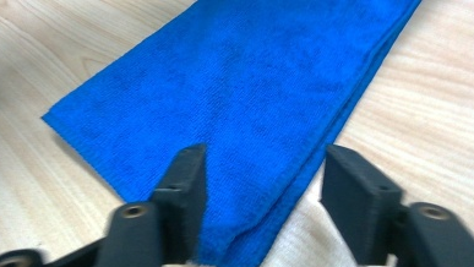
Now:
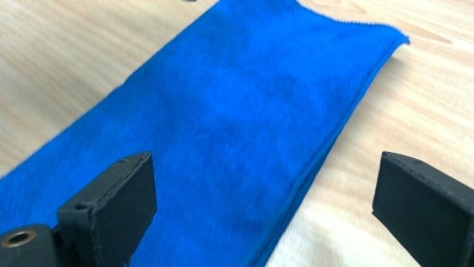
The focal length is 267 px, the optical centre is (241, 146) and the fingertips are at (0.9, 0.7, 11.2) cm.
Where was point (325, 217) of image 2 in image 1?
[395, 88]
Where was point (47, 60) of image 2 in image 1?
out of view
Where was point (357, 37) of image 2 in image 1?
out of view
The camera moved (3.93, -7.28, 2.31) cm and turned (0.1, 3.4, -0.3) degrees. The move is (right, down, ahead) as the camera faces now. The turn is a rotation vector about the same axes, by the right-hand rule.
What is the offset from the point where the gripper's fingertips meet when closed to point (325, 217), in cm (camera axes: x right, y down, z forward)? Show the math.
In image 1: (395, 88)
Lens distortion: small
Corrected for the turn = (395, 88) rotated by (-0.1, -3.4, 0.3) degrees = (375, 91)
Parallax in y = 91 - 217 = -126 px
Pixels from centre = 91 - 146 = -55 px
Depth = (focal length * move down - pixels from centre * move ahead) / parallax = (267 * (-7.28) - (-55) * 2.31) / (-126) = (-1943.76 - (-127.05)) / (-126) = -1816.71 / (-126) = 14.4 cm
Right of the camera = (x - centre x) * depth / focal length = (325 - 241) * 14.4 / 267 = 4.5 cm
Down from the camera = (y - centre y) * depth / focal length = (217 - 146) * 14.4 / 267 = 3.8 cm
Offset = (right, down, depth) - fingertips = (4.5, 3.8, 14.4) - (0.9, 0.7, 11.2) = (3.6, 3.1, 3.2) cm
Between the fingers? no
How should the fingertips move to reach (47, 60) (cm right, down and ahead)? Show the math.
In image 1: out of view, so can't triangulate
Estimated depth ≈ 22.0 cm
Right of the camera ≈ -16.2 cm
Down from the camera ≈ -7.2 cm
Offset = (right, down, depth) - fingertips = (-16.2, -7.2, 22.0) - (0.9, 0.7, 11.2) = (-17.1, -7.9, 10.8) cm
Between the fingers? no
